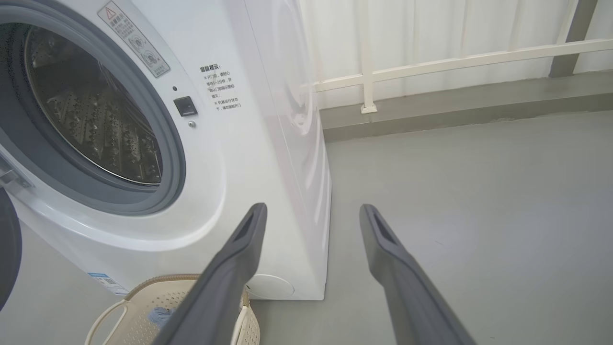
Question: I want to know how far the white railing at (432,66) is from the camera. Answer in metres.
Answer: That's 0.90 meters.

Question: In this picture, how far from the camera is point (447,211)? Answer in metres.
Answer: That's 0.62 meters.

Question: distance from point (292,305) to point (447,211)? Answer in metres.
Answer: Close to 0.46 meters.

Question: For point (62,84) and point (500,38), whose distance to the camera is larger?
Answer: Point (500,38) lies farther out.

Question: Out of point (263,274) and point (292,305), which is closer in?
Answer: Point (263,274) is in front.

Question: What's the z-distance of point (455,153) from the camera? Answer in metres.
Answer: Looks like 0.82 meters.

Question: how far away is point (123,251) from the camera in this shot
Answer in metres.
Answer: It's about 0.45 meters away.

Question: Give the 3D distance separating the white railing at (432,66) and point (123,251). Answer in metres.
Answer: Estimated: 1.12 meters.

